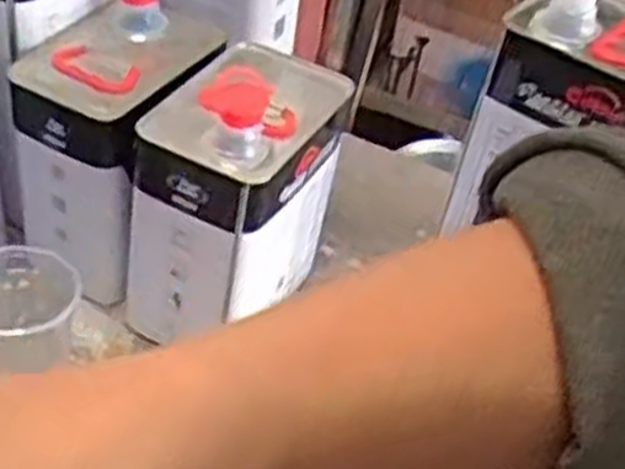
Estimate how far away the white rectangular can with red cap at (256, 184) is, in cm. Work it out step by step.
Endpoints: (235, 43), (170, 343)
Physical span ≈ 23.7 cm
Span in the image = √((235 − 170)² + (343 − 43)²) = 307 px
Focal length ≈ 980 px
Depth = focal length × physical span ÷ span in the image = 980 × 23.7 ÷ 307 = 75.7 cm
